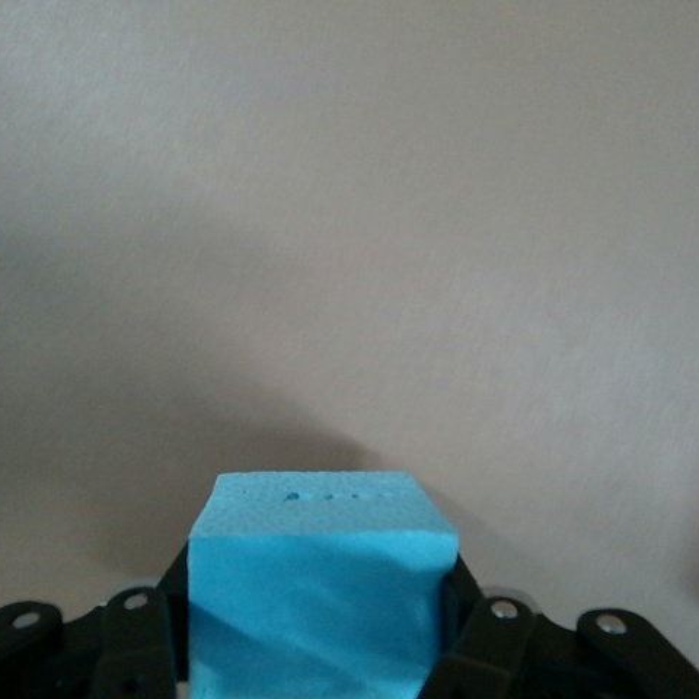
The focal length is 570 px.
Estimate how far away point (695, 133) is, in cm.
19.5
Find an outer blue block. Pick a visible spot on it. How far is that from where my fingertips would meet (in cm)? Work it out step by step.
Where the fingertips would meet: at (324, 569), depth ≈ 16.4 cm
Outer blue block: at (318, 568), depth ≈ 11.6 cm
Forward = object depth - fingertip depth = 11.6 - 16.4 = -4.8 cm
Right of the fingertips ≈ 0.2 cm
Down from the fingertips ≈ -1.8 cm
Distance = √(forward² + right² + down²) = √((-4.8)² + 0.2² + (-1.8)²) = 5.1 cm
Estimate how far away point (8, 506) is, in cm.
19.7
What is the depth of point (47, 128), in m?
0.189
